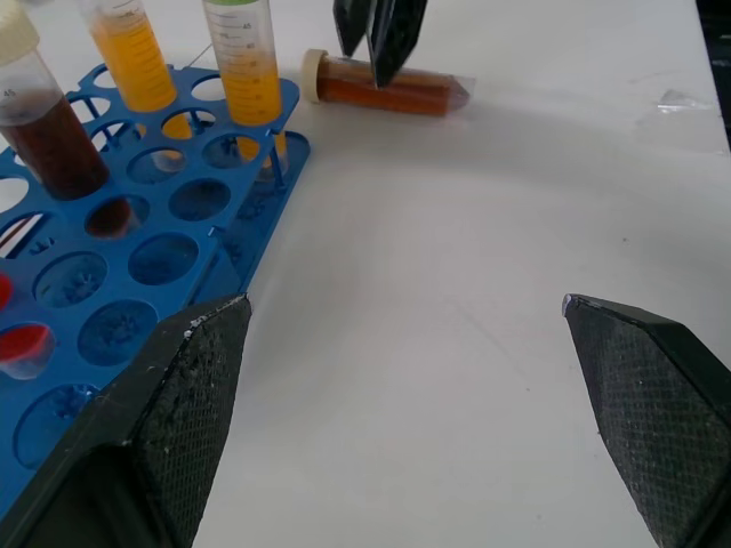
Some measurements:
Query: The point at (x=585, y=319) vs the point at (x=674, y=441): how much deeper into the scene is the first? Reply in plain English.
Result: Roughly 2.6 cm.
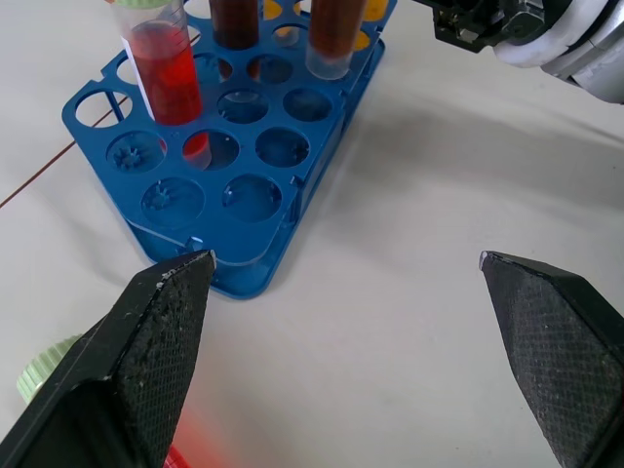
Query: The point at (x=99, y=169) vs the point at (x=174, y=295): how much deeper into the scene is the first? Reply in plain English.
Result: Roughly 11.3 cm.
